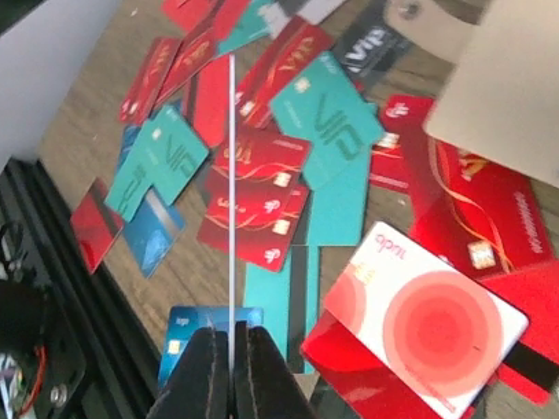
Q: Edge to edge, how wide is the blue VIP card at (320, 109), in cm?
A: 4.6 cm
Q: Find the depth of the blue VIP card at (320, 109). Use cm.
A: 33.7 cm
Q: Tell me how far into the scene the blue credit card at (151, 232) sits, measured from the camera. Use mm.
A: 422 mm
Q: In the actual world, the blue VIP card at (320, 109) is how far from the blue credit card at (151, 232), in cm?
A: 17.0 cm
